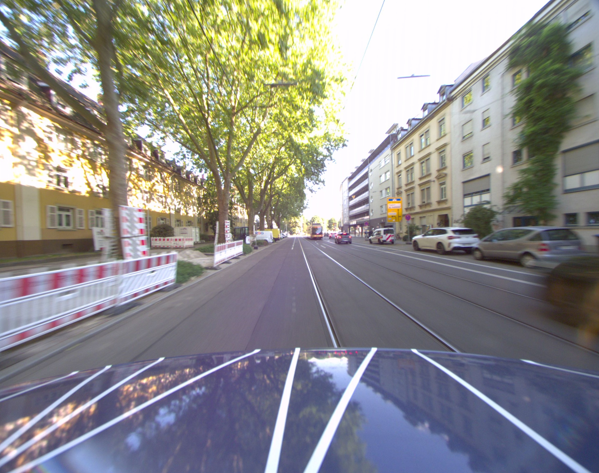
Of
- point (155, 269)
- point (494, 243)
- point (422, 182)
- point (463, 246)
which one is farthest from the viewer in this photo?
point (422, 182)

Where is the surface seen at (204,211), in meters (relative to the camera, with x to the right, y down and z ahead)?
(-18.00, -4.69, 42.50)

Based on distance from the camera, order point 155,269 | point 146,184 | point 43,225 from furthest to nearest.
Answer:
point 146,184 → point 43,225 → point 155,269

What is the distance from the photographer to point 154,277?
687 centimetres

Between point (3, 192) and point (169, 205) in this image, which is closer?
point (3, 192)

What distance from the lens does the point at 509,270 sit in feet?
29.1

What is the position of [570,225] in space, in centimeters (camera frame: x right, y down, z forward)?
(1546, -64, 1304)

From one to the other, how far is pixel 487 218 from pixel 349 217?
51.3m

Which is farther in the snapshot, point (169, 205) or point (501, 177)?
point (169, 205)

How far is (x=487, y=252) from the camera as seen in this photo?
10.5 metres

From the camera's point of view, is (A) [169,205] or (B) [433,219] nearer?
(B) [433,219]

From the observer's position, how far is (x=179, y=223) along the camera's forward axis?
33956mm

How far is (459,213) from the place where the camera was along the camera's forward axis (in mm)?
21675

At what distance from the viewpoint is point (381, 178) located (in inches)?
1641

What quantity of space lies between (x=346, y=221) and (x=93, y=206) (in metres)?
61.1

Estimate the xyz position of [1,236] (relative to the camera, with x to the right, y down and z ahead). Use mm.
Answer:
(-17230, 12, 12947)

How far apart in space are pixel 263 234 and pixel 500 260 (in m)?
25.7

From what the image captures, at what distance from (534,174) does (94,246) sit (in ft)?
107

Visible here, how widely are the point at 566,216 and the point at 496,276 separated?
10.8 metres

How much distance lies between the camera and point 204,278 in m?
8.83

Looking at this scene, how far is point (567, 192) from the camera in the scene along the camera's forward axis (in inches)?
514

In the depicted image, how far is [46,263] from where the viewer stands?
1228cm

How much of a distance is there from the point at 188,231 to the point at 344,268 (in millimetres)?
25736
